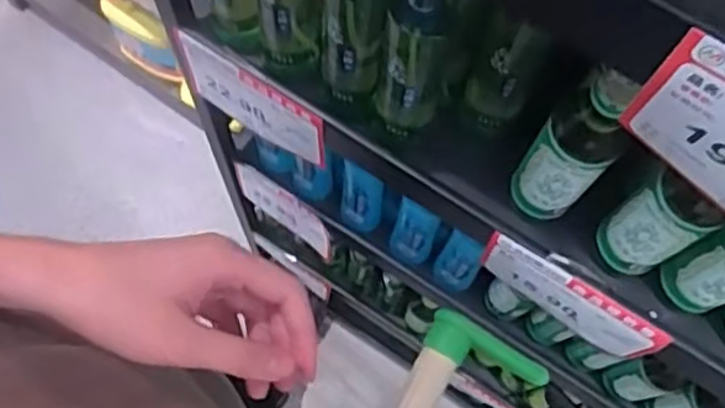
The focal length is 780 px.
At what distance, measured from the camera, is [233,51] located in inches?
23.40

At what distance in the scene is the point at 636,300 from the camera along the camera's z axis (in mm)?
567

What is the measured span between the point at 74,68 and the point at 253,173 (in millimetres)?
867

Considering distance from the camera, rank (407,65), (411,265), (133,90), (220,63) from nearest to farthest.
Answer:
(407,65) < (220,63) < (411,265) < (133,90)

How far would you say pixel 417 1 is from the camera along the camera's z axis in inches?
17.02

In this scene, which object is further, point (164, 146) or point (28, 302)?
point (164, 146)

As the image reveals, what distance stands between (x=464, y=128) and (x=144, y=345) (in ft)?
1.096

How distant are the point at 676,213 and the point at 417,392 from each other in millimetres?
207

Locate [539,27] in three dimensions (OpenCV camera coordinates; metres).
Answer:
(0.103, -0.103, 0.452)

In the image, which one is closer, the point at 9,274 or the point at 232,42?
the point at 9,274

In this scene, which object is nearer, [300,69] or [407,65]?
[407,65]

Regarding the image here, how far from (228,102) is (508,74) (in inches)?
10.42

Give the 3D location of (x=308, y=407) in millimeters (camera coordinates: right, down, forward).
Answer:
(-97, 366, 1399)

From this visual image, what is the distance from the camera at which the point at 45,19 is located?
1.495 m

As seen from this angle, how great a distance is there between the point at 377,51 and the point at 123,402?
28.2cm

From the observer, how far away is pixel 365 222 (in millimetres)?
834

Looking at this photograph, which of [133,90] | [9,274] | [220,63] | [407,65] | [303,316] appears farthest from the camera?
[133,90]

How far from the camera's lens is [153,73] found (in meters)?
1.362

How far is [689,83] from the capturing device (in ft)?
1.007

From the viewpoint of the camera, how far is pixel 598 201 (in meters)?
0.553

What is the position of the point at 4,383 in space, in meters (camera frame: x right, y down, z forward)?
(-0.155, 0.078, 0.335)

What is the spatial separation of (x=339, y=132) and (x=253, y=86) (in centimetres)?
7.8

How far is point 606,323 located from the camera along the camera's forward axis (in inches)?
22.67
